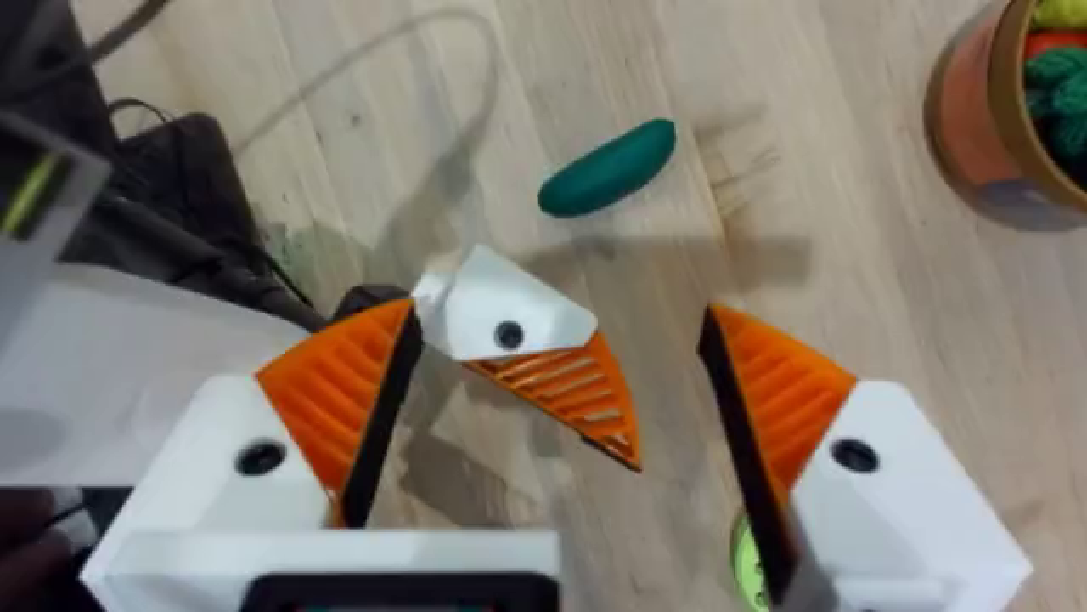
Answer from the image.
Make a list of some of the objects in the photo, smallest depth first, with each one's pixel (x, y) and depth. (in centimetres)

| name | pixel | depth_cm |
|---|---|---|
| red toy vegetable | [1038, 43] | 28.7 |
| brown pot | [984, 140] | 30.9 |
| dark green toy vegetable | [615, 170] | 35.7 |
| light green round object | [746, 561] | 37.9 |

